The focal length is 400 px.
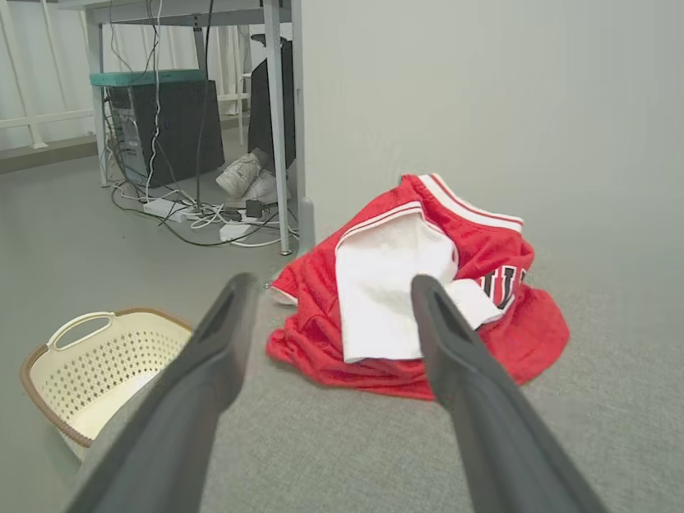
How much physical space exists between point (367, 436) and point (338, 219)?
827 millimetres

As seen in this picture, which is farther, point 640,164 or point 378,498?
point 640,164

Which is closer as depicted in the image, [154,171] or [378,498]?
[378,498]

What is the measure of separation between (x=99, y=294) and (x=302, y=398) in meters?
1.167

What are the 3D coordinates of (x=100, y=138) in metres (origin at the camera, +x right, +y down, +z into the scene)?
(-1.140, -0.557, 1.883)

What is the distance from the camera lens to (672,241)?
67.3 cm

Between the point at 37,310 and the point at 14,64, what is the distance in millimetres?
1801

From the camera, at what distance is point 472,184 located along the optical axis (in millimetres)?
826

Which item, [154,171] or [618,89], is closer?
[618,89]

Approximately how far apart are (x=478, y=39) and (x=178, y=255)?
115.9cm

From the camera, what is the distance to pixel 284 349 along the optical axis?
30.6 centimetres

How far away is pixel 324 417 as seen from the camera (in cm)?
26.7

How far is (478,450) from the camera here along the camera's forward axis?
0.066 meters

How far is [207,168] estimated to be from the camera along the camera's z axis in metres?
2.014

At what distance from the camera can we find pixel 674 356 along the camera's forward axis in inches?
11.82

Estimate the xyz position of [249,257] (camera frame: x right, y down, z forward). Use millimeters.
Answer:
(-315, 6, 1367)

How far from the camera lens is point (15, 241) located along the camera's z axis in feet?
5.161

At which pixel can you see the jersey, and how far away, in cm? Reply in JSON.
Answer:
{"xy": [520, 335], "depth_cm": 31.9}
